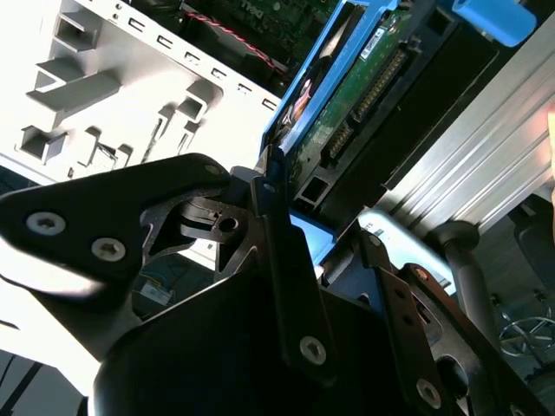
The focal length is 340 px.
- Estimate the distance between the camera and the bare circuit board near (364, 87). Give it in centimetres.
- Roughly 10.9 cm
- Estimate the distance between the camera and point (386, 147). Give it in centimetres.
- Roughly 11.4 cm
- Estimate the distance between the camera and point (47, 338). Give it in centimetres.
- Roughly 6.6 cm
- Estimate the distance between the camera and point (49, 62). Give it in centimetres.
- Roughly 40.3 cm
- Estimate the distance between the camera and point (229, 97). Give it in centimetres.
- Roughly 43.6 cm
